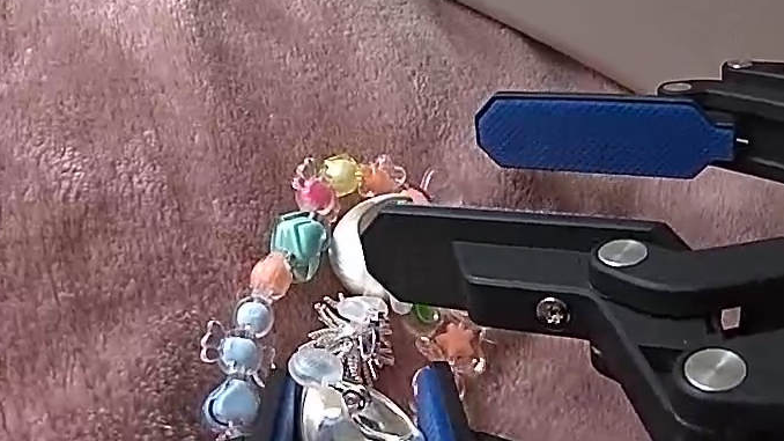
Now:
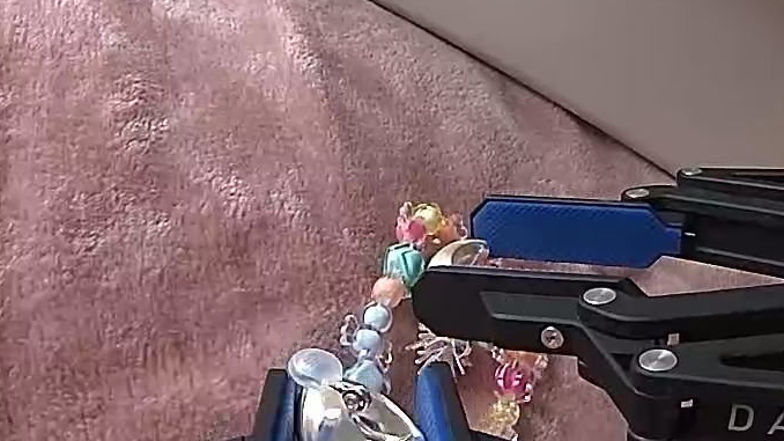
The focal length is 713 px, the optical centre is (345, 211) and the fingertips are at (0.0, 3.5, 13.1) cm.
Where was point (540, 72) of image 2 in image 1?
out of view
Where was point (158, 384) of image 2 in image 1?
out of view
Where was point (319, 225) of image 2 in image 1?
[179, 199]
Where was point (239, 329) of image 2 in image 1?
[66, 347]
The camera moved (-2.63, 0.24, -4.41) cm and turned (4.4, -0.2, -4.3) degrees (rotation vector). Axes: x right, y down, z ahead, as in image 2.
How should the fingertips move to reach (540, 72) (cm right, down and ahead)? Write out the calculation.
In image 1: out of view, so can't triangulate
Depth ≈ 26.1 cm
Right of the camera ≈ 7.4 cm
Down from the camera ≈ -5.3 cm
From the fingertips = (right, down, depth) − fingertips = (7.4, -5.3, 26.1) − (0.0, 3.5, 13.1) = (7.4, -8.8, 13.0) cm
Is that point where the fingertips would close? no
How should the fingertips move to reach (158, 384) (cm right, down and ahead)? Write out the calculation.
In image 1: out of view, so can't triangulate
Depth ≈ 14.2 cm
Right of the camera ≈ -3.9 cm
Down from the camera ≈ 3.6 cm
From the fingertips = (right, down, depth) − fingertips = (-3.9, 3.6, 14.2) − (0.0, 3.5, 13.1) = (-3.9, 0.1, 1.1) cm
Is that point where the fingertips would close? maybe
